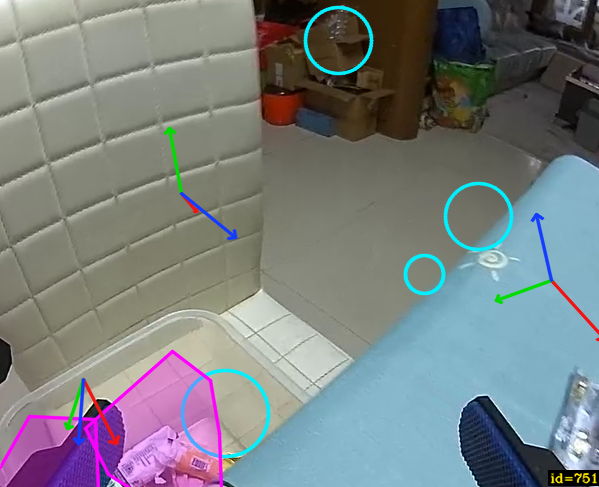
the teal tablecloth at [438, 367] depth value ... 23.1 centimetres
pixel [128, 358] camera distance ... 41.6 centimetres
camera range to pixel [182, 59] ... 43.0 centimetres
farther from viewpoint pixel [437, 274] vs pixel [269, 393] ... pixel [437, 274]
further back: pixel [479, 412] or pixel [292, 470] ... pixel [292, 470]
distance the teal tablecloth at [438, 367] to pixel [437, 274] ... 127.4 centimetres
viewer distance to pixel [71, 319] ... 46.8 centimetres
